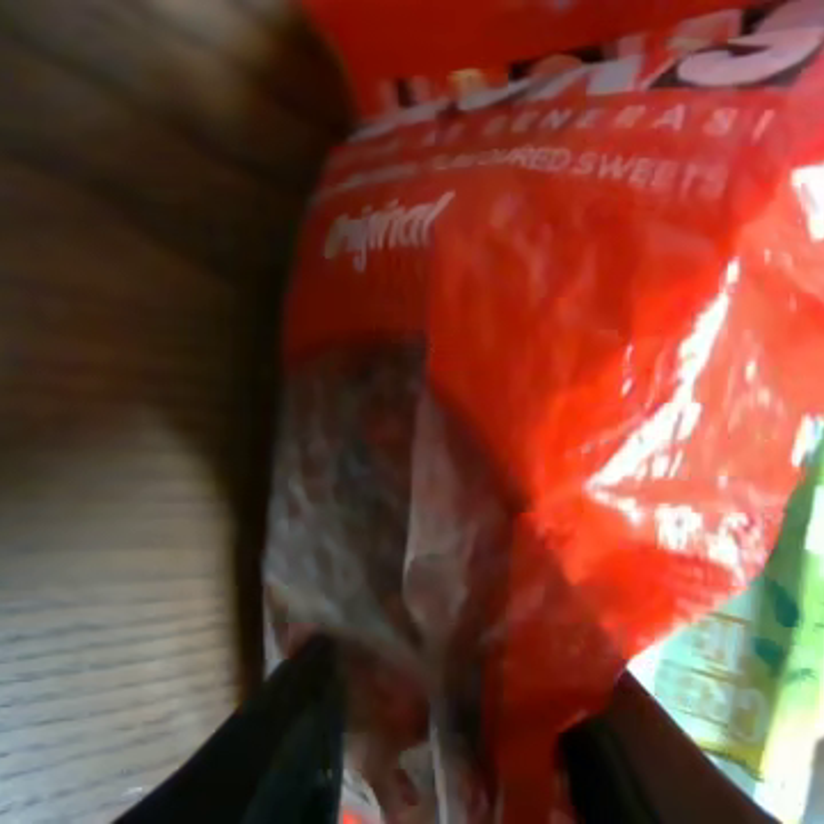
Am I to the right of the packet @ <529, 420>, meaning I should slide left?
No

